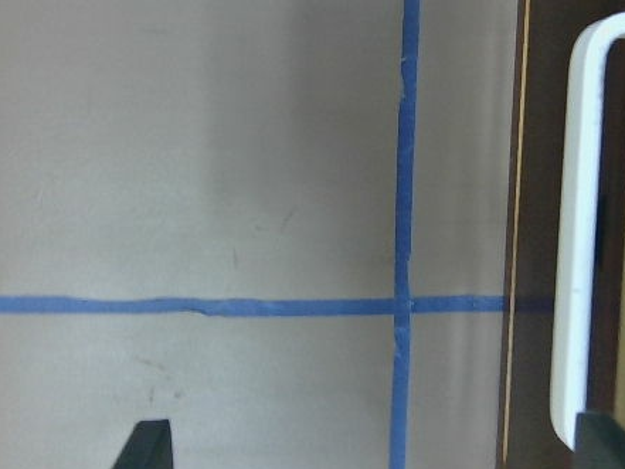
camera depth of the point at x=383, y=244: 40.2 cm.
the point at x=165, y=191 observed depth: 38.3 cm.
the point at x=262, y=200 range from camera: 38.9 cm.
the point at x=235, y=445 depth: 41.6 cm.
